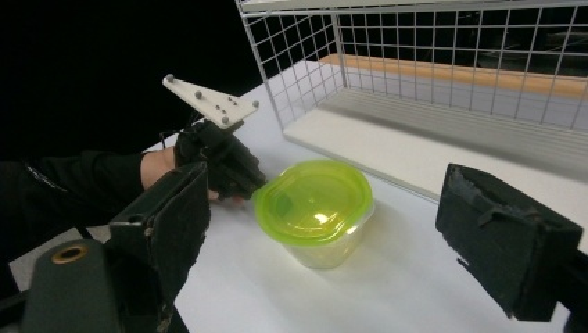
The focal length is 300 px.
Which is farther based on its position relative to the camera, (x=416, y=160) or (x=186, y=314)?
(x=416, y=160)

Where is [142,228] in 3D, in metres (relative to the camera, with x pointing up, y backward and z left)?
(-0.013, -0.061, 0.031)

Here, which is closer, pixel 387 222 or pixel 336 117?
pixel 387 222

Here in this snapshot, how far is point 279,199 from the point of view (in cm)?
28.4

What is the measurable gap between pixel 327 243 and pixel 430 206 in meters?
0.137

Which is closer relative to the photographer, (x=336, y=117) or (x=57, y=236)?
(x=336, y=117)

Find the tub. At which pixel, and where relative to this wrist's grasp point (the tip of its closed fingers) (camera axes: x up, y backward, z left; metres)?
(315, 201), offset (-0.026, -0.163, -0.011)

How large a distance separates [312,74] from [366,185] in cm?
44.9

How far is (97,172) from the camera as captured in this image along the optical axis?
34.7 cm

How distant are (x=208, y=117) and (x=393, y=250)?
0.212 m

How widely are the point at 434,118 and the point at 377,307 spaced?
262mm

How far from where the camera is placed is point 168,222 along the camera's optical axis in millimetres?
69

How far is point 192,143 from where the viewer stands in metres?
0.308

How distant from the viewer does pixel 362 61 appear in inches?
25.26

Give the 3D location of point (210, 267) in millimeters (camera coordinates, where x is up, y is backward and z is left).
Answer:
(-107, -320, 89)

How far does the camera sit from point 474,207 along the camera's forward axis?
0.077 m

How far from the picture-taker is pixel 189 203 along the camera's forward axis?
8.0cm

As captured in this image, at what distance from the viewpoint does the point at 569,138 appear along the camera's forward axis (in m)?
0.310
